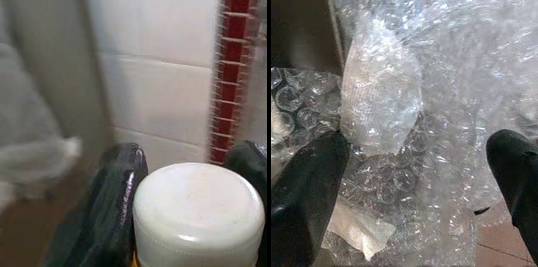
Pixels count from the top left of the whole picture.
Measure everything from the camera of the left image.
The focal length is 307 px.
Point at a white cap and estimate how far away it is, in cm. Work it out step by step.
Position in the image: (198, 222)
Endpoints: (135, 235), (262, 235)
Span in pixels = 262 - 135 = 127 px
Real span ≈ 2.6 cm
Distance from the camera = focal length · real span / span in pixels = 307 · 2.6 / 127 = 6.3 cm
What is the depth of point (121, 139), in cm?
87.4
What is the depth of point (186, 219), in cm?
6.1
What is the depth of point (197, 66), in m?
0.654
